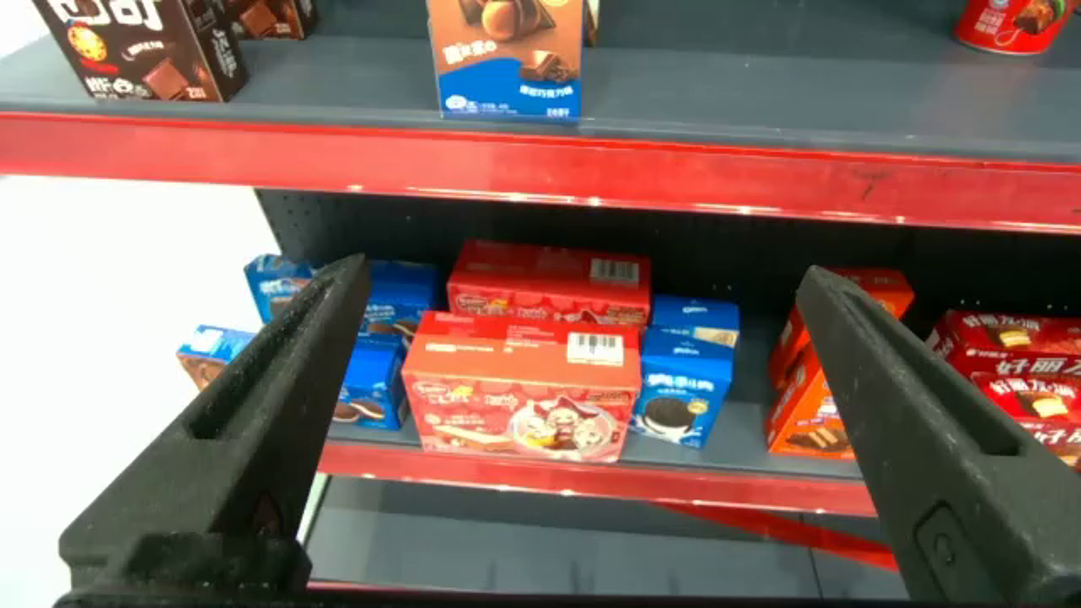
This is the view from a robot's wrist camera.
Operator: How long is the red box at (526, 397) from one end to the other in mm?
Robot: 225 mm
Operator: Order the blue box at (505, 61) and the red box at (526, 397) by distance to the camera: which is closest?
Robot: the blue box
